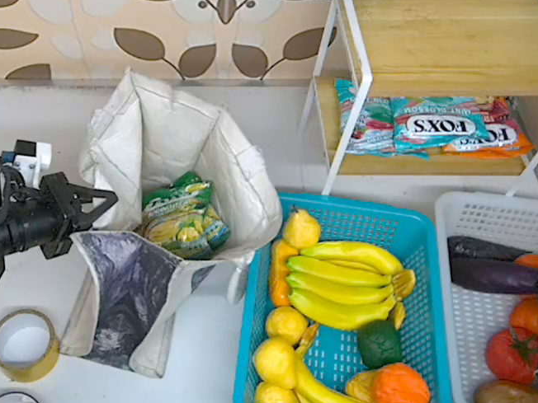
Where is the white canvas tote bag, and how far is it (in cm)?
(197, 201), 91.1 cm
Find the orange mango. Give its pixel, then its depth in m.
(281, 250), 0.939 m
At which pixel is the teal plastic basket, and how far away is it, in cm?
(406, 227), 91.2 cm
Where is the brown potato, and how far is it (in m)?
(517, 402), 0.780 m
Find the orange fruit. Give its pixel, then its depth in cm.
(399, 391), 75.7 cm
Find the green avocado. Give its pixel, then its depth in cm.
(379, 344), 82.8 cm
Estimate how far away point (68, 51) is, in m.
1.206
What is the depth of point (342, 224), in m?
0.948
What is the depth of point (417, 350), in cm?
83.3
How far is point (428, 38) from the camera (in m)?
0.831
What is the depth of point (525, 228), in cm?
94.7
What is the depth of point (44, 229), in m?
0.707
